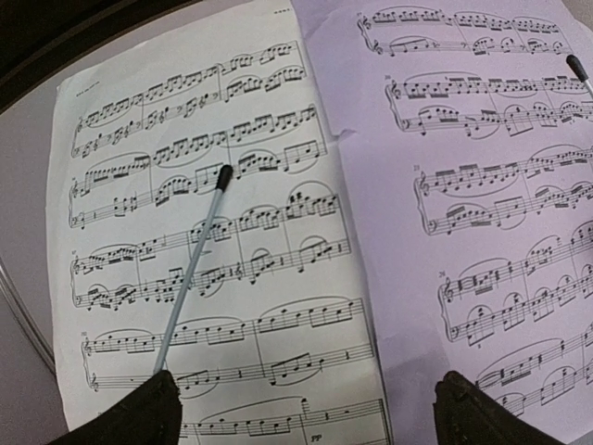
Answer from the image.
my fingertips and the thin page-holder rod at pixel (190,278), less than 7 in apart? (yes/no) Yes
